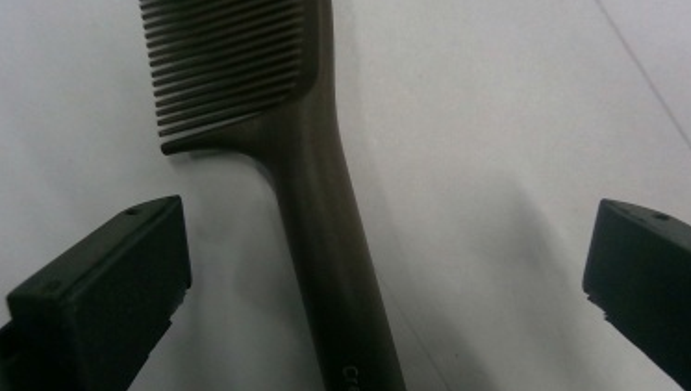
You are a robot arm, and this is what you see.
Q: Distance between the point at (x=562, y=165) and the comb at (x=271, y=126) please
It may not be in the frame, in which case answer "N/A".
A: Around 8.0 centimeters, point to point.
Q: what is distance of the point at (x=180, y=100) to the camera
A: It's 10.4 centimeters away.
